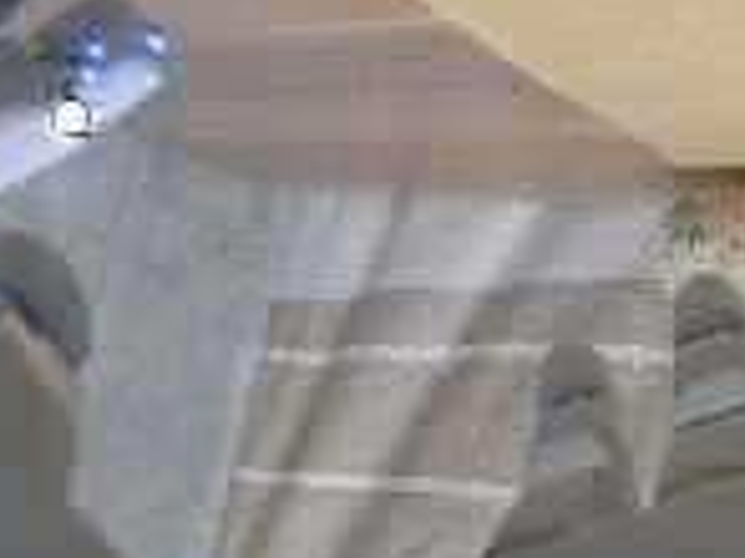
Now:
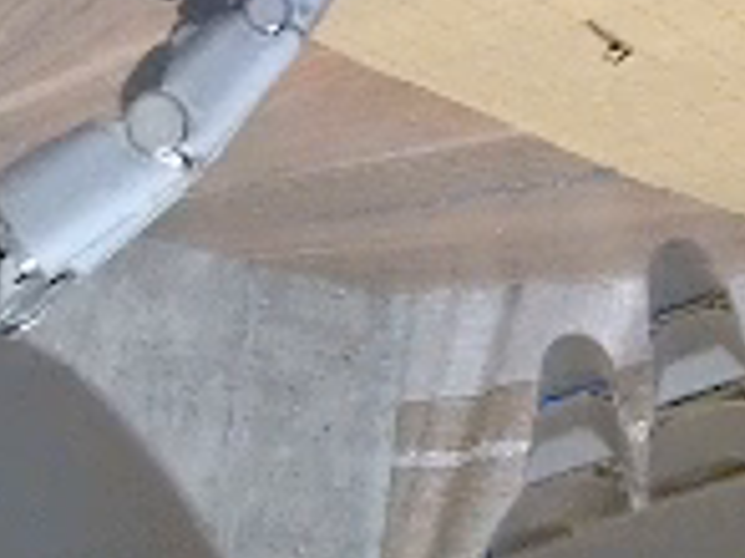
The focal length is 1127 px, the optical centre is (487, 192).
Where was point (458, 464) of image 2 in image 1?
[326, 364]
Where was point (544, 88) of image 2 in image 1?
out of view
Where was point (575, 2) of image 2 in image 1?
out of view
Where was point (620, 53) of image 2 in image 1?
out of view
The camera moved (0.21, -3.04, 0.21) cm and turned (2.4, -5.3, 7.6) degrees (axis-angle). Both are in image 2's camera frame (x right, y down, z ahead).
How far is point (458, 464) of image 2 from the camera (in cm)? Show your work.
In image 1: (326, 364)
Lens distortion: small, but non-square pixels can throw off triangulation
Depth ~ 101.6 cm
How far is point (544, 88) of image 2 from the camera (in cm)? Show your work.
In image 1: out of view, so can't triangulate
Depth ~ 51.8 cm
